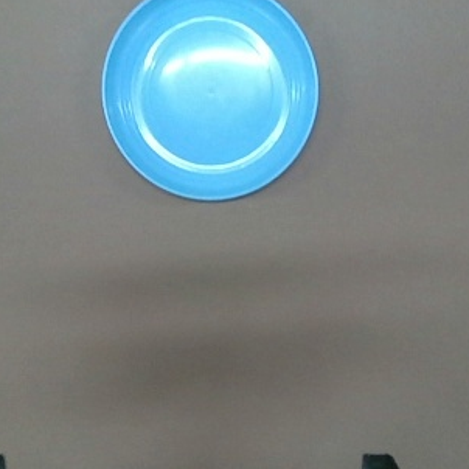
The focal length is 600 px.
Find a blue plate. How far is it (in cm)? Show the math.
Location: (210, 78)
Opposite edges: (103, 89), (317, 89)
Apparent span = 317 − 103 = 214 px
True span ≈ 19.6 cm
Depth = focal length × true span ÷ apparent span = 600 × 19.6 ÷ 214 = 55.0 cm
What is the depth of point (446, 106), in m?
0.572
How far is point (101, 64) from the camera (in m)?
0.568
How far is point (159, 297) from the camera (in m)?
0.611
